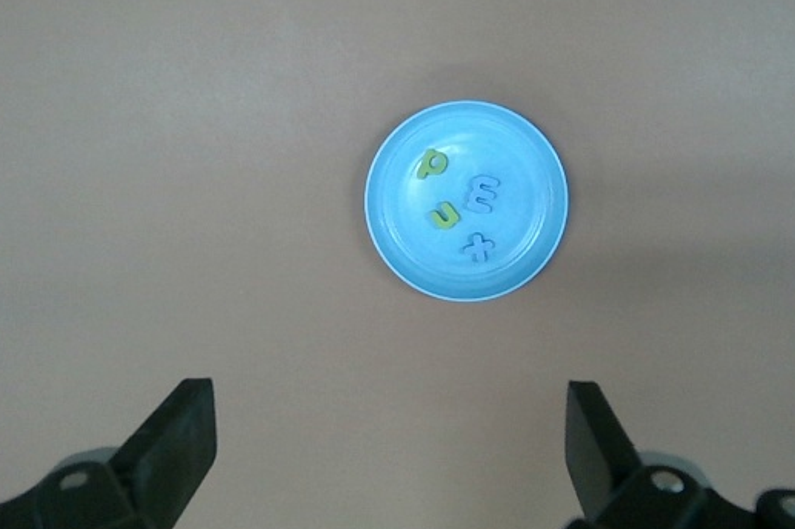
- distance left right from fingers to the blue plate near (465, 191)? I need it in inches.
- 1.9in right
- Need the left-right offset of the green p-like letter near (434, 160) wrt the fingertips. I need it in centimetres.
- 1.6cm right
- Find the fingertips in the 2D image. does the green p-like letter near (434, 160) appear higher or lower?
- higher
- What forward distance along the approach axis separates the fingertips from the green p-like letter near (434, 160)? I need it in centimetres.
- 44.6cm
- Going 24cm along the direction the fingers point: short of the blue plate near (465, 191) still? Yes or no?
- yes
